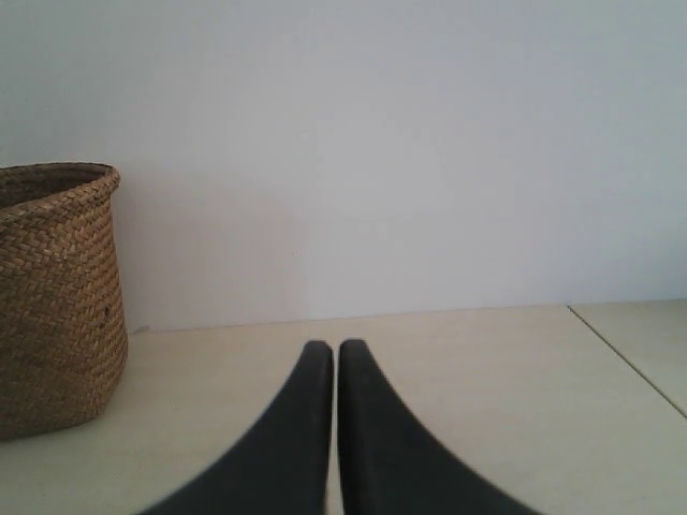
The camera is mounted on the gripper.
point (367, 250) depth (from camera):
695 millimeters
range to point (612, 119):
651 millimeters
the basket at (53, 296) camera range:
475 millimeters
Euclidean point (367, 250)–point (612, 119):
340 millimeters
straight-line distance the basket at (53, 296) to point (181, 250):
211 millimeters
